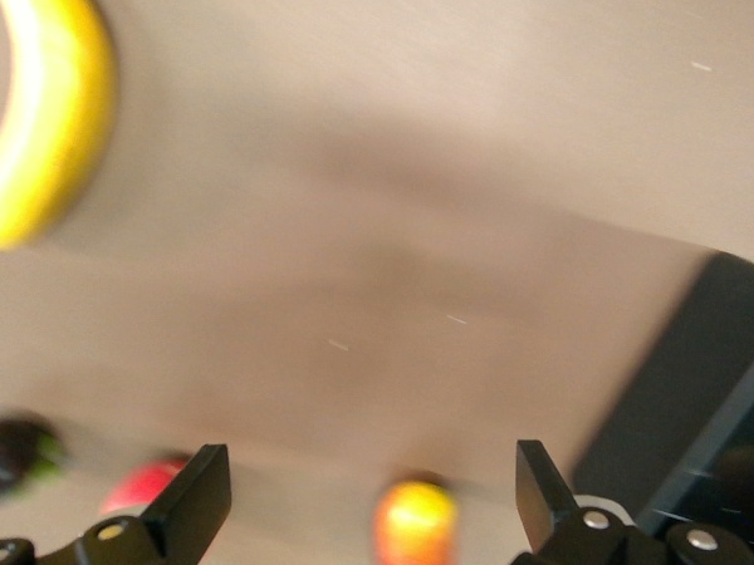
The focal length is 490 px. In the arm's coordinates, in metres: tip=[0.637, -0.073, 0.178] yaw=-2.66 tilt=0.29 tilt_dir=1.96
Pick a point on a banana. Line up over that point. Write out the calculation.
Banana: at (63, 93)
Where the gripper would land: (397, 260)
Error right in the image ~ -0.186 m
Error up in the image ~ 0.114 m
Image right, in the arm's axes = (cos(yaw), sin(yaw)) = (cos(-2.66), sin(-2.66)) = (-0.886, -0.463)
Image up, in the arm's axes = (-sin(yaw), cos(yaw)) = (0.463, -0.886)
Move = error right * image right + error up * image up = -0.186 * (-0.886, -0.463) + 0.114 * (0.463, -0.886) = (0.218, -0.015) m
New position = tip + move = (0.637, -0.073) + (0.218, -0.015) = (0.855, -0.088) m
Length of the move = sqrt(0.218**2 + (-0.015)**2) = 0.219 m
Lined up before moving (within 0.02 m)? 0.219 >= 0.02, so no
